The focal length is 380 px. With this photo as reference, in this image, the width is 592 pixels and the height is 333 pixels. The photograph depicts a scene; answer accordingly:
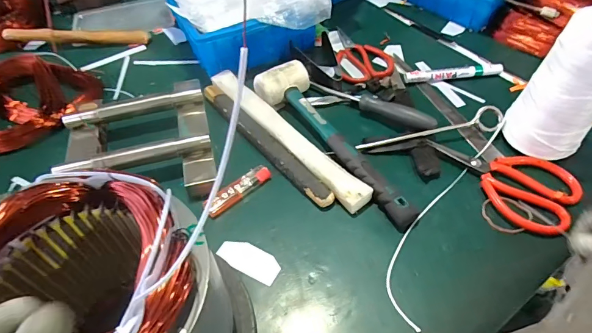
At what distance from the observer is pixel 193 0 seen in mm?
525

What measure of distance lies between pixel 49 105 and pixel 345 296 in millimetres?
477

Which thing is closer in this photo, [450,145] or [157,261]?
[157,261]

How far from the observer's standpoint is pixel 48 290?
27.9 cm

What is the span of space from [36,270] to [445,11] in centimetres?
66.4

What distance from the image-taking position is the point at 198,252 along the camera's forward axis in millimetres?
251

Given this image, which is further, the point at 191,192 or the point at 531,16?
the point at 531,16

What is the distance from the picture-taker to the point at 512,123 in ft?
1.48

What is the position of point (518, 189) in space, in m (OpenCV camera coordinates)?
(0.248, 0.026, 0.427)

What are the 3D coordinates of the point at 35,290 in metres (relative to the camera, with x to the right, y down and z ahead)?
(-0.184, 0.088, 0.269)

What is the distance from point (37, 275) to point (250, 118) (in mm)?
300

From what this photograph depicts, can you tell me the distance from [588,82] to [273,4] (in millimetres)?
384

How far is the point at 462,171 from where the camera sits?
45.0cm

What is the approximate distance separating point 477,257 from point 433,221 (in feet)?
0.18

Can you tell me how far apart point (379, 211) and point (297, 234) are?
9.5 centimetres

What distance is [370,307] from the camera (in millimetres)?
360

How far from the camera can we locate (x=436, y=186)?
447 millimetres

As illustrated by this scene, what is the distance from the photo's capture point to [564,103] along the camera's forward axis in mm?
406

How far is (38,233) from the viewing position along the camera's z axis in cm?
26.2

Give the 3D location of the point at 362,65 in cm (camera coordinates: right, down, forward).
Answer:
(10.2, -15.5, 58.5)

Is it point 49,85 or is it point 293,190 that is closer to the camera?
point 293,190

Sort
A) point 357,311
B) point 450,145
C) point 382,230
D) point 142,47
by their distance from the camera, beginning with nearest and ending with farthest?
point 357,311 < point 382,230 < point 450,145 < point 142,47

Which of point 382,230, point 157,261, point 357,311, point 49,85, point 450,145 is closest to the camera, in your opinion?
point 157,261
